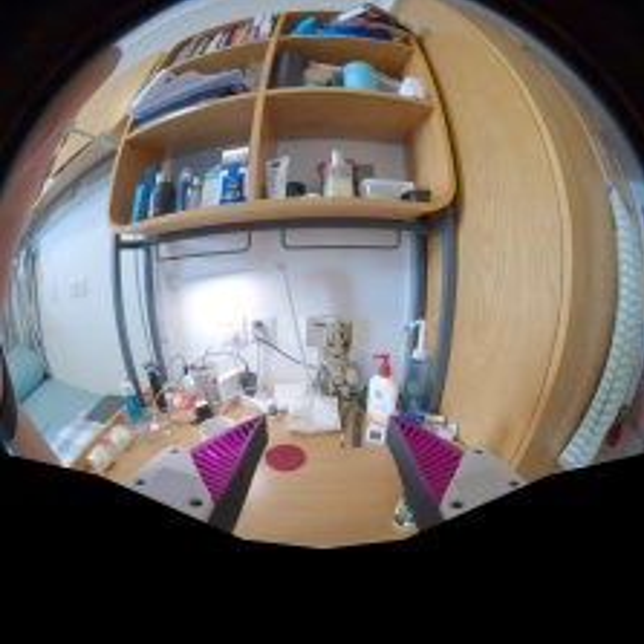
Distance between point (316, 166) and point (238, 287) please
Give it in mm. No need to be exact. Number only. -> 434
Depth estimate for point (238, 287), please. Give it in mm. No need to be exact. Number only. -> 742
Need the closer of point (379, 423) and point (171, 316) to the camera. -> point (379, 423)
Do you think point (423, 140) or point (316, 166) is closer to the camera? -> point (423, 140)
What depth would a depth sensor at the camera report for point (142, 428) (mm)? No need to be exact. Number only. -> 519
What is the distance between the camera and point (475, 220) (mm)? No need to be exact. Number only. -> 420
